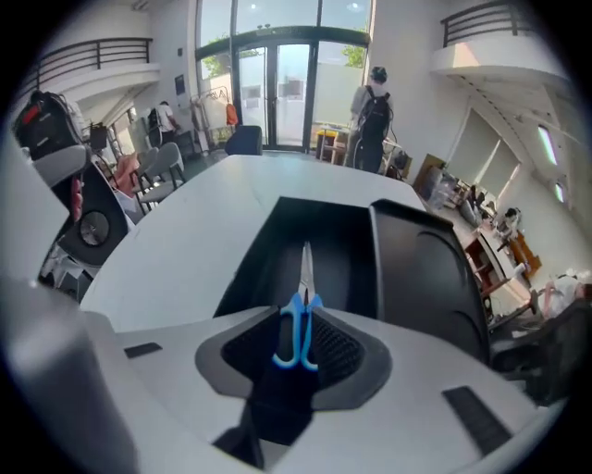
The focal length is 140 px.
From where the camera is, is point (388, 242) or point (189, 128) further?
point (189, 128)

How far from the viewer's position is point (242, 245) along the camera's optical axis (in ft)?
0.69

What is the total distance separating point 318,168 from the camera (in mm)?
429

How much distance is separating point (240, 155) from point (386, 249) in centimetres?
59.4

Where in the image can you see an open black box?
[264, 255]

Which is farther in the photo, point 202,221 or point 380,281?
point 202,221

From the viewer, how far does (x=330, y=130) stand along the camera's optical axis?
161.0 centimetres

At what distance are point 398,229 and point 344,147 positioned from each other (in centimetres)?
242.0

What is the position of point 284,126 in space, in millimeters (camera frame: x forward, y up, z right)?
(2581, 2472, -303)

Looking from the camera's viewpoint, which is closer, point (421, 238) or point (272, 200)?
point (421, 238)

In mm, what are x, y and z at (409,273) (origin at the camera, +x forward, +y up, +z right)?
(111, -34, 107)

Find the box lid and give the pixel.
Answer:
[421, 269]

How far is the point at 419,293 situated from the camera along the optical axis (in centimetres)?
9.9

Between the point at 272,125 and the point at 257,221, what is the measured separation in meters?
3.42

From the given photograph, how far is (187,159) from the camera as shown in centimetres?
277.4

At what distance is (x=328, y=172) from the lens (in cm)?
41.1

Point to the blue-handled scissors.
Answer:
(302, 306)

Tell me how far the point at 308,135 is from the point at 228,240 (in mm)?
3357

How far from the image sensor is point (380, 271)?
114 millimetres

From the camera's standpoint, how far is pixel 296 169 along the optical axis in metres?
0.41
